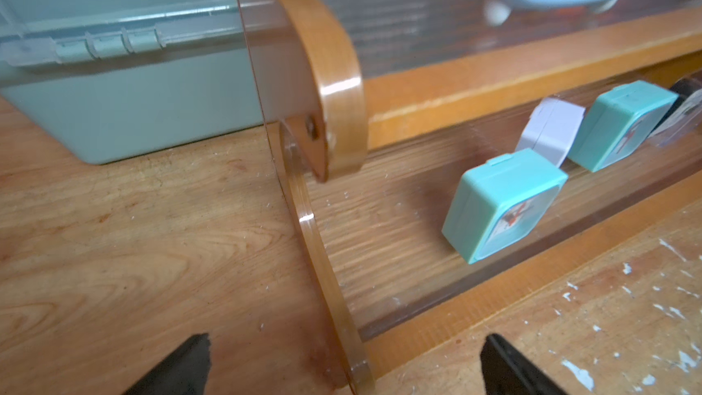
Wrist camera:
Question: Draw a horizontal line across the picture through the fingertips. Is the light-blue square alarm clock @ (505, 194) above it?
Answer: Yes.

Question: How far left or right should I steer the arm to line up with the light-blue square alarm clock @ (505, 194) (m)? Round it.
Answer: 0.09 meters to the right, approximately.

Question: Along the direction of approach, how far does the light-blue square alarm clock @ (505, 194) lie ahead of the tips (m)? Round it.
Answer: 0.08 meters.

